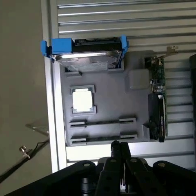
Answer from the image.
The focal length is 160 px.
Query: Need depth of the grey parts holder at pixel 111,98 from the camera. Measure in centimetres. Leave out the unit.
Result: 36.2
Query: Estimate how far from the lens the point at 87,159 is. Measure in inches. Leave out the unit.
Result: 14.7
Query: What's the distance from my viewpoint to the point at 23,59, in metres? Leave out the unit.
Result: 1.258
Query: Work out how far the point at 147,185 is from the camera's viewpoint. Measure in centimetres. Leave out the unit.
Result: 7.5
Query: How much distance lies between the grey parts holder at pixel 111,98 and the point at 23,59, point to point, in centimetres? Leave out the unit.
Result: 111.8
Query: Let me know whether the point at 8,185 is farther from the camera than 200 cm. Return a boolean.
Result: False
